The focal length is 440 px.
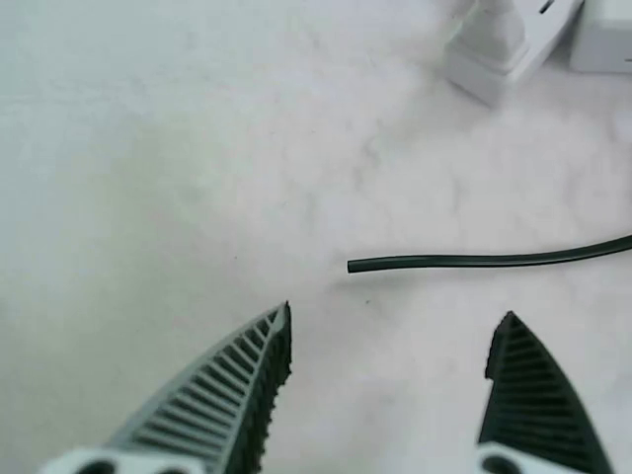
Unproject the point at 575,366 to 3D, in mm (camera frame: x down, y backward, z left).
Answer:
(42, -147, -85)

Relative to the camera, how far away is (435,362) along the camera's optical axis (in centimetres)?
15.7

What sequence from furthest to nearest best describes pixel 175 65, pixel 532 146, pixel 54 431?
pixel 175 65
pixel 54 431
pixel 532 146

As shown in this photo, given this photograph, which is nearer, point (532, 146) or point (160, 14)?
point (532, 146)

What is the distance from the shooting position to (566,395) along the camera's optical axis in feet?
0.29

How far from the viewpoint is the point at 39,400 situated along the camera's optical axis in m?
0.19

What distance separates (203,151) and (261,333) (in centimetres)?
11.4

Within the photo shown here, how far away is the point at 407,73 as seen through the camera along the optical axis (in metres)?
0.18

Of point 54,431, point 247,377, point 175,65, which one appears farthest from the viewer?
point 175,65

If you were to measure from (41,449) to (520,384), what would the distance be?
0.20 m

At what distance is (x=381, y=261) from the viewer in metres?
0.17

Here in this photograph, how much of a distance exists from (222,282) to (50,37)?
0.17 metres

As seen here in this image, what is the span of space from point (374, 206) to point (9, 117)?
19.8 cm

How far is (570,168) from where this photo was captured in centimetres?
15.9

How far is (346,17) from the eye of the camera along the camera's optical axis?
0.19m

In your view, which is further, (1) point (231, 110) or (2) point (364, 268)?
(1) point (231, 110)

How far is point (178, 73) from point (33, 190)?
91 mm

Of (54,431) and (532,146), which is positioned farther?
(54,431)

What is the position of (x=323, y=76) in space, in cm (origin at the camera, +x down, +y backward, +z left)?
(-6.8, -19.1, -0.3)

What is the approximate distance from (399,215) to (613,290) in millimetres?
75

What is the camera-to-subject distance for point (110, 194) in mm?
206

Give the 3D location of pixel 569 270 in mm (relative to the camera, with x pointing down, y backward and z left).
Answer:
(11, -152, -86)

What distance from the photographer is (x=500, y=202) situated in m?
0.16
